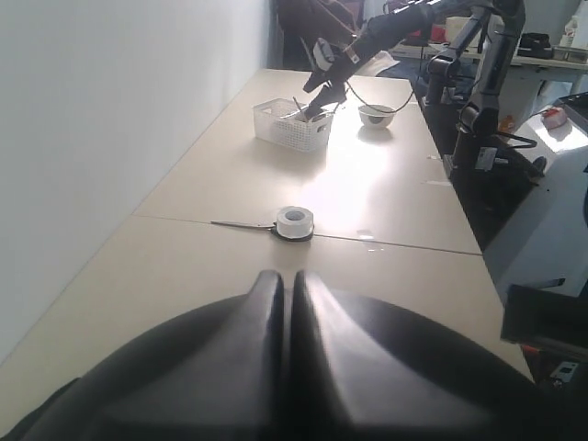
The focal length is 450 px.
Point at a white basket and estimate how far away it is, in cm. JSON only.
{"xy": [292, 124], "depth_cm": 105.2}
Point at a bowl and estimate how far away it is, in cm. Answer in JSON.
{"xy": [377, 114], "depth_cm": 124.1}
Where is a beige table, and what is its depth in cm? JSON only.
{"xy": [185, 266], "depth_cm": 64.5}
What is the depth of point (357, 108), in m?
1.370
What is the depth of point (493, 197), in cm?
112.8
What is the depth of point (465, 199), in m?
1.080
